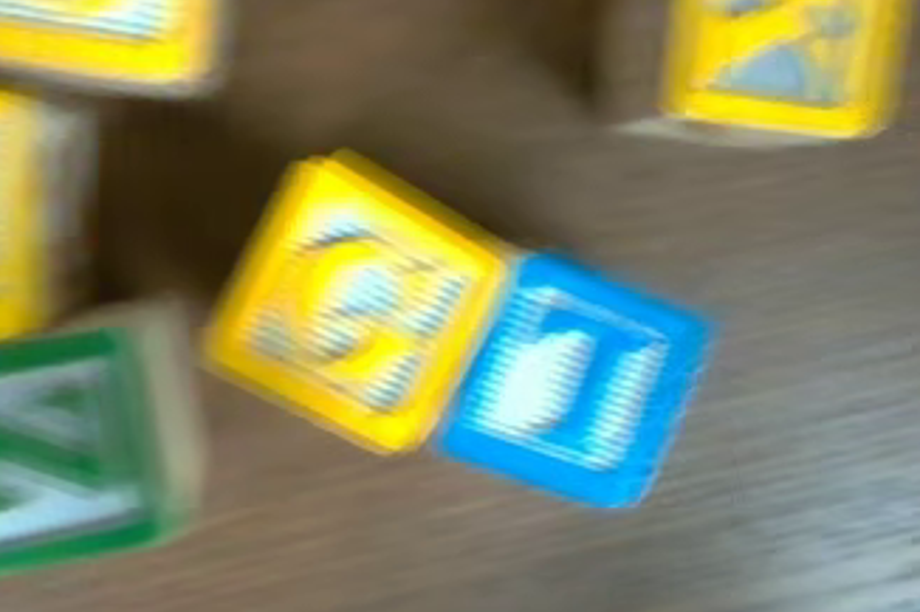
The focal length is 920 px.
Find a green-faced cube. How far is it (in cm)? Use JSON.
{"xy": [55, 430], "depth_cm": 11.8}
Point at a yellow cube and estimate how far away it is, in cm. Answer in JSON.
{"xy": [368, 280], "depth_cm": 11.9}
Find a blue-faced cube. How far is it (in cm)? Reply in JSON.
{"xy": [577, 393], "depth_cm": 12.8}
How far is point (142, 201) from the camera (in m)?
0.142
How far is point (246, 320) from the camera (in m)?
0.119
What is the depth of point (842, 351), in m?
0.168
